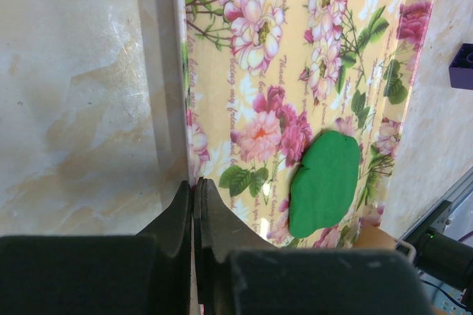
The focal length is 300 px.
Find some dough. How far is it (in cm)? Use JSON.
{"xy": [325, 182], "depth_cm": 21.6}
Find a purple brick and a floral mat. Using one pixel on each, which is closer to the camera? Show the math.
Purple brick: at (470, 66), depth ≈ 30.9 cm
Floral mat: at (289, 71), depth ≈ 16.7 cm
Comparison: 16.7 < 30.9
Closer to the camera: floral mat
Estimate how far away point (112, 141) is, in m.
0.124
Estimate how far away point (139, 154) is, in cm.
13.3
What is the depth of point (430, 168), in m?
0.393
